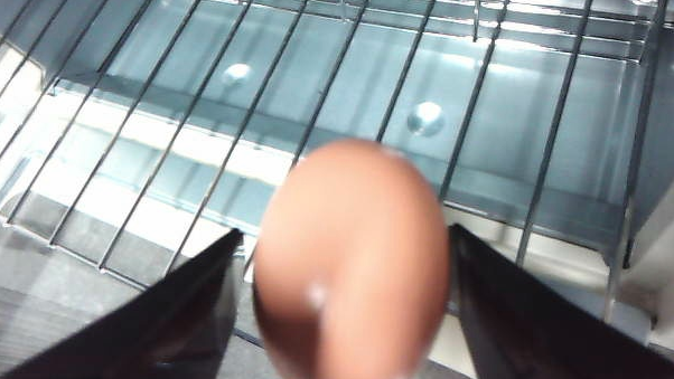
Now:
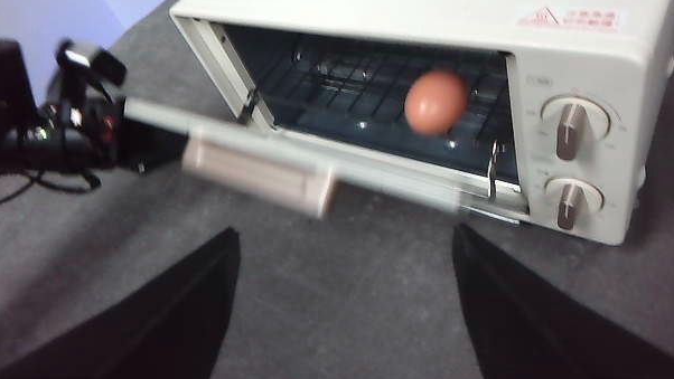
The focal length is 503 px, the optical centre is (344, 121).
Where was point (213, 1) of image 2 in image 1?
out of view
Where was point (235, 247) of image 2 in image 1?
on the gripper
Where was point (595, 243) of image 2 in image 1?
out of view
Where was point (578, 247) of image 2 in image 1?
out of view
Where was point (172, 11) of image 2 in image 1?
out of view
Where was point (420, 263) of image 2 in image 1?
out of view
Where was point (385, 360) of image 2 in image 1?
out of view
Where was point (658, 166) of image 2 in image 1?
out of view
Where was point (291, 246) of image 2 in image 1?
hidden
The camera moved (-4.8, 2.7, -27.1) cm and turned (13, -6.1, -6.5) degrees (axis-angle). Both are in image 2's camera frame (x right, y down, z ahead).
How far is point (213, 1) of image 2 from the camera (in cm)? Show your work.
In image 1: out of view, so can't triangulate
Estimated depth ≈ 41.0 cm
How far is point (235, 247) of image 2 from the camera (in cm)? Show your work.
In image 1: it moves with the camera, so can't triangulate
Estimated depth ≈ 11.8 cm
